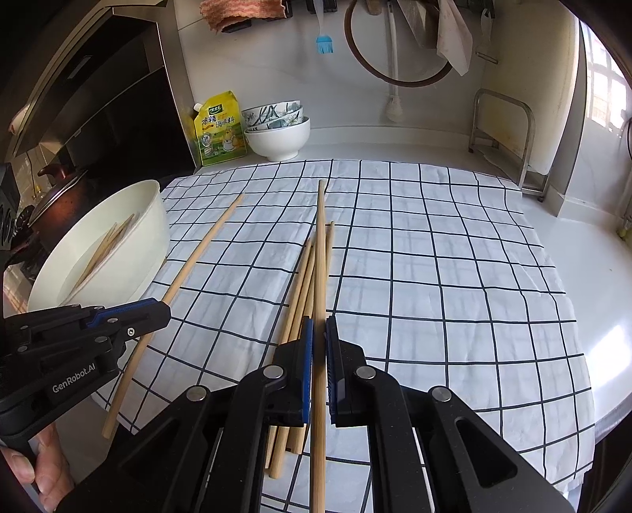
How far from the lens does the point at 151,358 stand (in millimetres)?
180

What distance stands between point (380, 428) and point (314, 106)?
569mm

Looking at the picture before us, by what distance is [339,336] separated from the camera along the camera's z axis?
0.606 ft

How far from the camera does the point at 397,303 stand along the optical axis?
19.8 cm

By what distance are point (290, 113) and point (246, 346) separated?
1.293 feet

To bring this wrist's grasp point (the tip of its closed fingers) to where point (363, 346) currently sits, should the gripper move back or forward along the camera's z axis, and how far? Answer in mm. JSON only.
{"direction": "forward", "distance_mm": 47}

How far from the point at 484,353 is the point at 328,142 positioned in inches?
20.31

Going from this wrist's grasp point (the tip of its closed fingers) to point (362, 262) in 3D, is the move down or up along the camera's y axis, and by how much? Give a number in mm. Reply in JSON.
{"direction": "up", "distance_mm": 44}

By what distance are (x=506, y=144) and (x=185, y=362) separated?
0.572 meters

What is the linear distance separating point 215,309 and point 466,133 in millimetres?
610

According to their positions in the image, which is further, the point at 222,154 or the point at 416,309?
the point at 222,154

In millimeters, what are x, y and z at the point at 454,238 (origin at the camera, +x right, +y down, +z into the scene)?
(157, -36, 245)

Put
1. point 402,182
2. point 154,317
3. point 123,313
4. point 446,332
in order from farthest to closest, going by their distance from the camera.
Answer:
1. point 402,182
2. point 446,332
3. point 154,317
4. point 123,313

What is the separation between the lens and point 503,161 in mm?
356

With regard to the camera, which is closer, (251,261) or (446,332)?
(446,332)

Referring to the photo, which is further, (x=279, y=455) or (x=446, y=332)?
(x=446, y=332)

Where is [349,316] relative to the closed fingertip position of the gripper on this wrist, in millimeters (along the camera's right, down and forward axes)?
(26, 2, 67)

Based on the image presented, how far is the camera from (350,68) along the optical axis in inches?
14.86

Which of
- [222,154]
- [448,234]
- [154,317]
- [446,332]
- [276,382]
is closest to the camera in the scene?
[276,382]

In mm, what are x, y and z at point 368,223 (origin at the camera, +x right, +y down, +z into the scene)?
(60, -55, 279)

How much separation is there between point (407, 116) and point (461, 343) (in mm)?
489

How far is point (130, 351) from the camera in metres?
0.184

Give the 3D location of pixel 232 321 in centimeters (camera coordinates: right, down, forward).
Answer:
(-7.5, 4.6, 20.3)

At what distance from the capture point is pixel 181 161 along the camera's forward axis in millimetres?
489

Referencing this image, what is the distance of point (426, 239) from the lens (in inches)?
9.81

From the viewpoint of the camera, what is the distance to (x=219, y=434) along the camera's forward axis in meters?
0.061

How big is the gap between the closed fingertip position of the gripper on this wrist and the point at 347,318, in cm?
7.0
